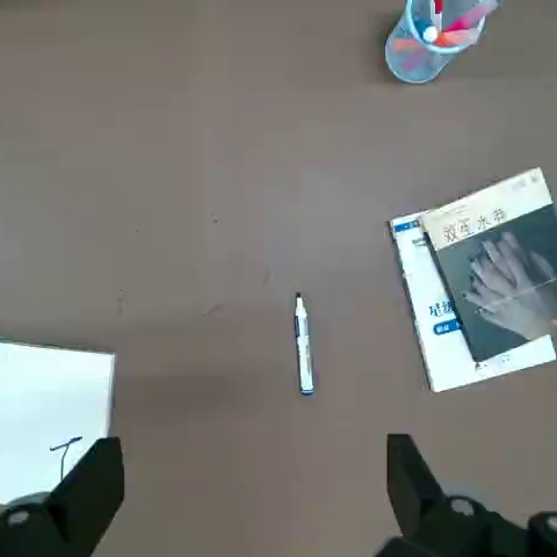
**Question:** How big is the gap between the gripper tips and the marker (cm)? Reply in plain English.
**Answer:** Distance from the fingertips to the marker: 44.3 cm.

